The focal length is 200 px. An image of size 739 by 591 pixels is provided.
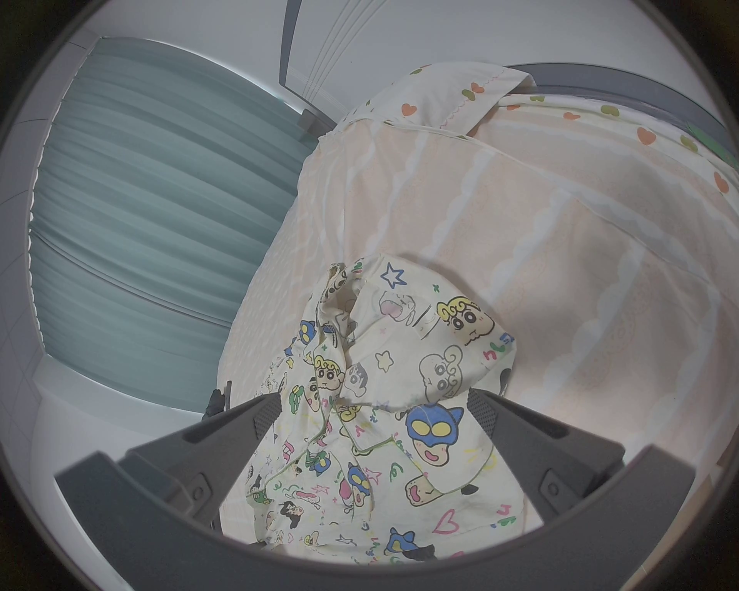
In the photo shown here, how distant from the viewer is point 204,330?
1446 mm

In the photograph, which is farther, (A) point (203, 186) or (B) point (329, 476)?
(A) point (203, 186)

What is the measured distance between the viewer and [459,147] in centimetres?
15.7

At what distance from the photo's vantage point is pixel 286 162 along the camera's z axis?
3.948 ft

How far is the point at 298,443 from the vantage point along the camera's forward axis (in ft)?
0.807

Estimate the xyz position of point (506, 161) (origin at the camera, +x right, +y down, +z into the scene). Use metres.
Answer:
(0.123, -0.120, 0.133)

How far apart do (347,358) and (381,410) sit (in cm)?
7.8

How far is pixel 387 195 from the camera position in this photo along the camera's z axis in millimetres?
227

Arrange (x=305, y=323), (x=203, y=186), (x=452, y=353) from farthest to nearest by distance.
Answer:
(x=203, y=186), (x=305, y=323), (x=452, y=353)

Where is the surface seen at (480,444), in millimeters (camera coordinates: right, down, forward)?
(73, 96, 100)

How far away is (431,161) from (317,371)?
0.920ft

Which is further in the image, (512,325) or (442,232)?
(442,232)

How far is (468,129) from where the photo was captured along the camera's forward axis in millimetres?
219

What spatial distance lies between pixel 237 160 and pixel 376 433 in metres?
1.616

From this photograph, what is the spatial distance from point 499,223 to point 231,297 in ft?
5.939

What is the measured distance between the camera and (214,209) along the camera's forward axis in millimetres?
1101

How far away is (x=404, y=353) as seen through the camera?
17.9cm

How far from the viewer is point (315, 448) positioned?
21.7 cm

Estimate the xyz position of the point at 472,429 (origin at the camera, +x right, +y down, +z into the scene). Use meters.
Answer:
(0.068, 0.087, 0.105)

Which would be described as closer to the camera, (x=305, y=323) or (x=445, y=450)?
(x=445, y=450)

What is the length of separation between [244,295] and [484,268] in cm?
175.1

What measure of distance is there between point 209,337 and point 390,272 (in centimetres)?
200.1

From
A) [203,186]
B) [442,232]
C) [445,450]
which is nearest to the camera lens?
[445,450]
